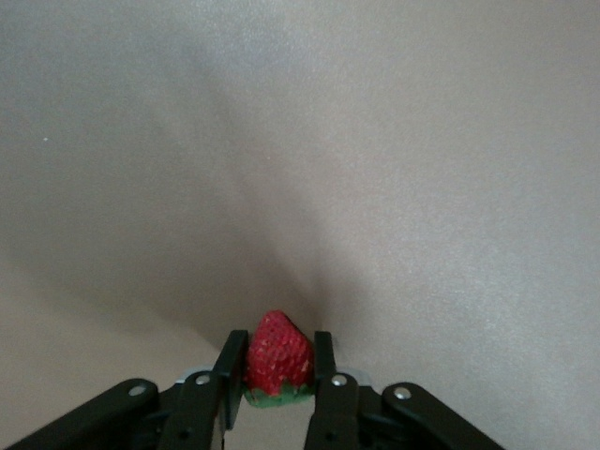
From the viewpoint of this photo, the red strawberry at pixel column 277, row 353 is 0.137 m away.
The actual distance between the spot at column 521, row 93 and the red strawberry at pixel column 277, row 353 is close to 0.138 m.
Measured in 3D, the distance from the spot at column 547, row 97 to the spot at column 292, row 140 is 0.101 m.
